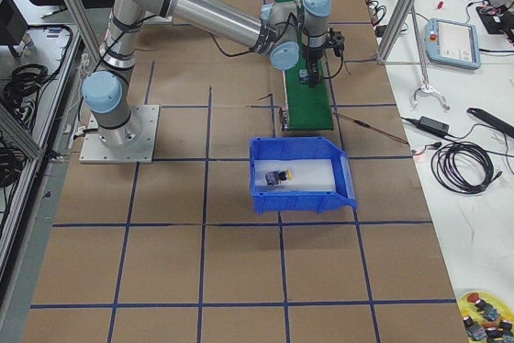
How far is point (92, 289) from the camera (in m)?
0.970
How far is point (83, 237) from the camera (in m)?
1.045
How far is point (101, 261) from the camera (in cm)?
100.8
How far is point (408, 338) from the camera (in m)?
0.895
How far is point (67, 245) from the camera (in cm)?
103.3
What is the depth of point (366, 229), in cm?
105.0
